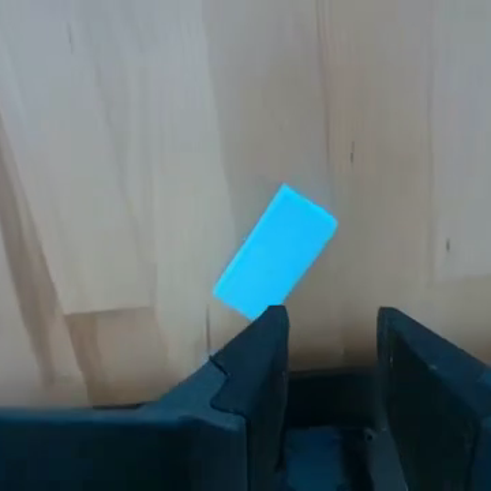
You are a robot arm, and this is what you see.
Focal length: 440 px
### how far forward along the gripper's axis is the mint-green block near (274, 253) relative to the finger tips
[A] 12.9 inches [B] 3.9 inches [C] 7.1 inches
B

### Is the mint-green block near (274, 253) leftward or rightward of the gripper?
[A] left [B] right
A

